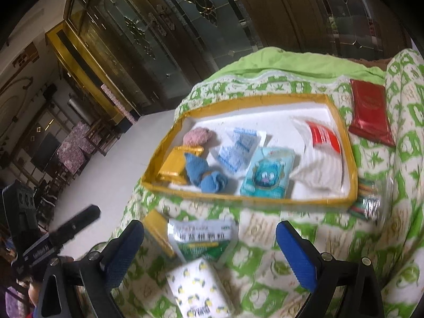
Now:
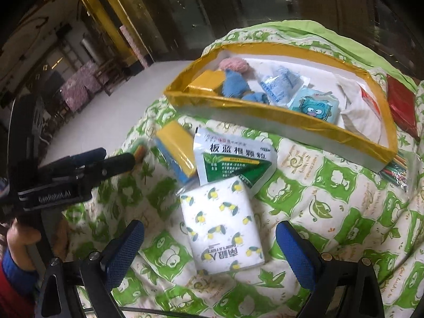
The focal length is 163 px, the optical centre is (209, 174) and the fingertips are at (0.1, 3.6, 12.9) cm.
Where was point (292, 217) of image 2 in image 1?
[256, 278]
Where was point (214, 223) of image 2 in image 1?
[191, 293]
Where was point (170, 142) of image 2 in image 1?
[154, 230]
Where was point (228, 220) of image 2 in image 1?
[200, 290]
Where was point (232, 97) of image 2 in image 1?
[193, 182]
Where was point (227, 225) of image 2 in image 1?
[200, 294]
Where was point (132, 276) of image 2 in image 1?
out of view
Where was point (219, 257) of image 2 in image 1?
[198, 314]
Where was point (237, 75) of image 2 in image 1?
[195, 158]
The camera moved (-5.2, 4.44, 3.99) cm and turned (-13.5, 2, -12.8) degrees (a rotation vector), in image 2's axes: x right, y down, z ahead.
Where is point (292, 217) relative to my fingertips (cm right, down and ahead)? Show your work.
In image 1: (256, 278)
Lens distortion: too large to triangulate
Depth by eye ≈ 12.9 cm
Right of the camera ≈ 7.4 cm
Down from the camera ≈ 3.9 cm
From the fingertips = (right, down, depth) − fingertips = (7.4, 3.9, 12.9) − (0.1, 3.6, 12.9) = (7.3, 0.3, 0.0) cm
Between the fingers? no
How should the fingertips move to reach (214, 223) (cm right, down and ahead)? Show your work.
In image 1: (191, 293)
Lens distortion: too large to triangulate
Depth by eye ≈ 12.1 cm
Right of the camera ≈ 0.4 cm
Down from the camera ≈ 3.8 cm
From the fingertips = (right, down, depth) − fingertips = (0.4, 3.8, 12.1) − (0.1, 3.6, 12.9) = (0.3, 0.2, -0.8) cm
Between the fingers? yes
